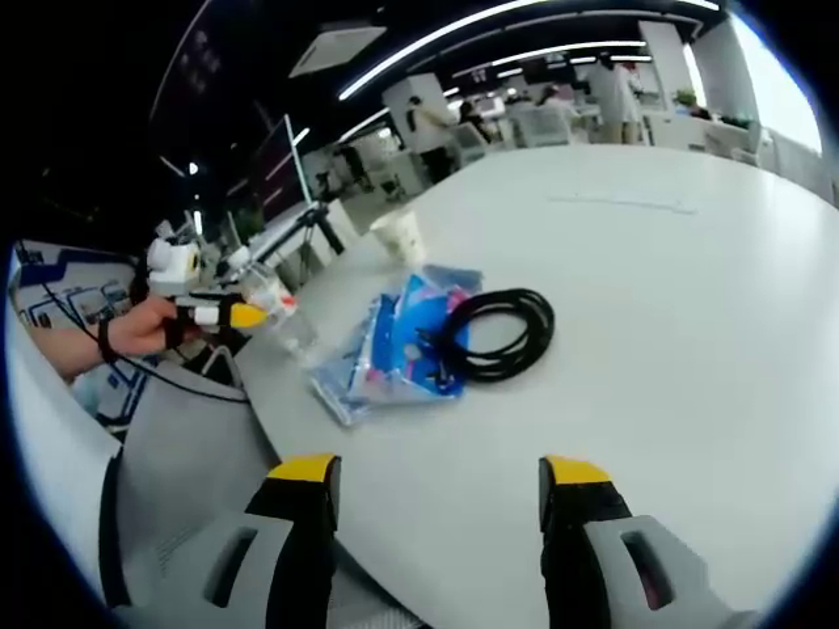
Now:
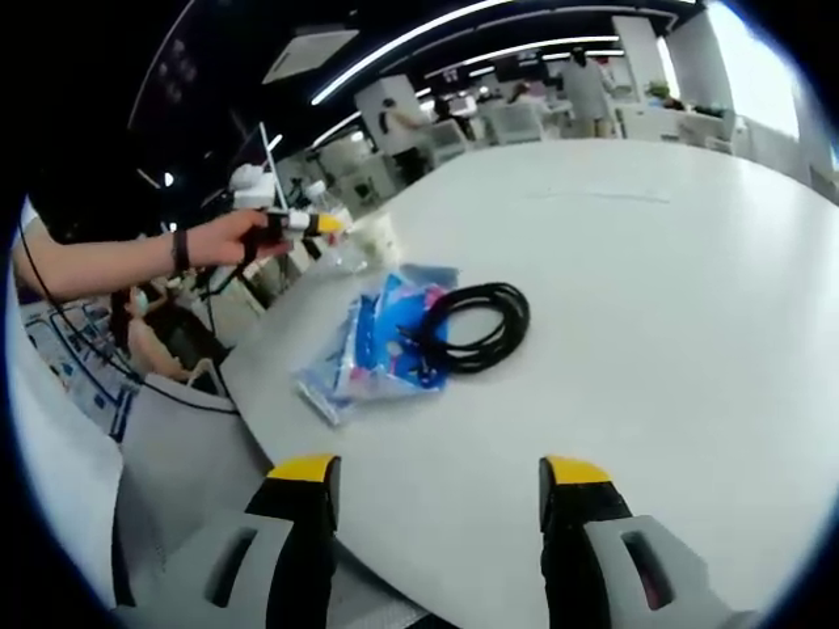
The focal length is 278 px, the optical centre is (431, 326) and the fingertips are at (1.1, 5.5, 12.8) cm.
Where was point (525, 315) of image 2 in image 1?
[550, 326]
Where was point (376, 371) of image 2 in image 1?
[392, 375]
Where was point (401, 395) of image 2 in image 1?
[417, 400]
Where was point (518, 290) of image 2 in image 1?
[544, 298]
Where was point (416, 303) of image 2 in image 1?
[438, 305]
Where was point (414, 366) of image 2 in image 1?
[432, 371]
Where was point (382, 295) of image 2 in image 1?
[403, 295]
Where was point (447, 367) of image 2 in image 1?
[466, 375]
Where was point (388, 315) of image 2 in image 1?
[408, 316]
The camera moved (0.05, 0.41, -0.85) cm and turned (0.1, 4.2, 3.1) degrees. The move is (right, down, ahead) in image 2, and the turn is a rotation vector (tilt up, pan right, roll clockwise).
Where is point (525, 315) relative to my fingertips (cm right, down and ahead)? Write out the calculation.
Same point in image 1: (550, 326)
Lens distortion: small
With the camera's turn undone = (550, 326) rotated by (-0.1, -4.2, -3.1) degrees = (526, 321)
Disparity in y = 321 − 315 = 6 px, too small to triangulate
Depth ≈ 24.2 cm
Right of the camera ≈ 8.5 cm
Down from the camera ≈ -0.9 cm
Offset = (right, down, depth) − fingertips = (8.5, -0.9, 24.2) − (1.1, 5.5, 12.8) = (7.4, -6.4, 11.4) cm
Between the fingers? no
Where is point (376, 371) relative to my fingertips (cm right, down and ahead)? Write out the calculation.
Same point in image 1: (392, 375)
Lens distortion: small
With the camera's turn undone = (392, 375) rotated by (-0.1, -4.2, -3.1) degrees = (374, 379)
Disparity in y = 379 − 371 = 8 px, too small to triangulate
Depth ≈ 21.6 cm
Right of the camera = (x − centre x) × depth ÷ focal length = (376 − 431) × 21.6 ÷ 278 = -4.3 cm
Down from the camera = (y − centre y) × depth ÷ focal length = (371 − 326) × 21.6 ÷ 278 = 3.5 cm
Offset = (right, down, depth) − fingertips = (-4.3, 3.5, 21.6) − (1.1, 5.5, 12.8) = (-5.4, -2.0, 8.8) cm
Between the fingers? no
